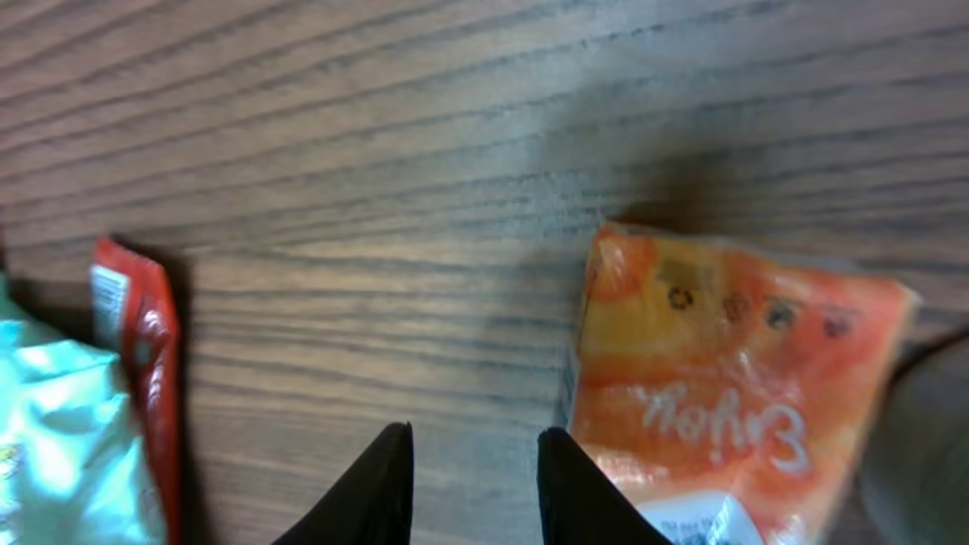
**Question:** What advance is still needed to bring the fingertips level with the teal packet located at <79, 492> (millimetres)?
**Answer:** about 24 millimetres

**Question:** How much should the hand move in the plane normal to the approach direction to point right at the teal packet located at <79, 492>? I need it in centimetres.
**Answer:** left: 11.1 centimetres, down: 4.1 centimetres

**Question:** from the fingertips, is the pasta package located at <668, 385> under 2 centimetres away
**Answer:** no

